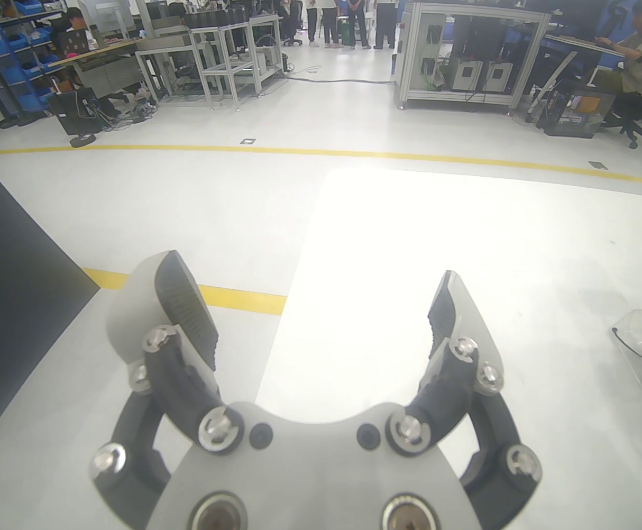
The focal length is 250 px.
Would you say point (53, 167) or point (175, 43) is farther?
point (175, 43)

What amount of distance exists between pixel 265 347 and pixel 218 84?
11.563 feet

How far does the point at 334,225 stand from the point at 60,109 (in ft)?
12.922

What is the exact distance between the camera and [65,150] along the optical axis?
2479 mm

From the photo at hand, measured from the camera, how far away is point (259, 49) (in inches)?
134.63

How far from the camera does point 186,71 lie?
11.599 feet

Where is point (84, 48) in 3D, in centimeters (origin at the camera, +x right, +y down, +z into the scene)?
(-268.6, -245.4, 249.2)

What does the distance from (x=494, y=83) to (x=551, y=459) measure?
11.497 ft

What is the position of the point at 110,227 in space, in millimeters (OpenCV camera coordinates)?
(-1364, -241, 1563)

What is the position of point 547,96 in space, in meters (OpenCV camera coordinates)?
(2.161, -1.607, 2.218)

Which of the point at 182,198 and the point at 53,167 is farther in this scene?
the point at 53,167

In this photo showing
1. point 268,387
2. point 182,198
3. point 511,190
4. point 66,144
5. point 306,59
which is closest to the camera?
point 268,387

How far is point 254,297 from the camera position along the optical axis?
1175 mm

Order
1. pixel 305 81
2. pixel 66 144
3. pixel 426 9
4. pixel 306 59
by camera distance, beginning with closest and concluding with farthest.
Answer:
pixel 426 9 → pixel 66 144 → pixel 305 81 → pixel 306 59

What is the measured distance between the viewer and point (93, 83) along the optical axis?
266.6cm

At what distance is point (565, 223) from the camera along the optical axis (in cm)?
42.9

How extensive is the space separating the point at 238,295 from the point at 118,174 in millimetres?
1808

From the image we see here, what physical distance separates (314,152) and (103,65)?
118.35 inches

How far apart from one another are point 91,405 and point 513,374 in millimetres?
1313

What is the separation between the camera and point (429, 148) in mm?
2126

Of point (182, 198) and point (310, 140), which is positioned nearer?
point (182, 198)

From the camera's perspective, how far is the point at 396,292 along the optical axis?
34.3 centimetres

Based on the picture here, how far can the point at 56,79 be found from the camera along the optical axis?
2.595m
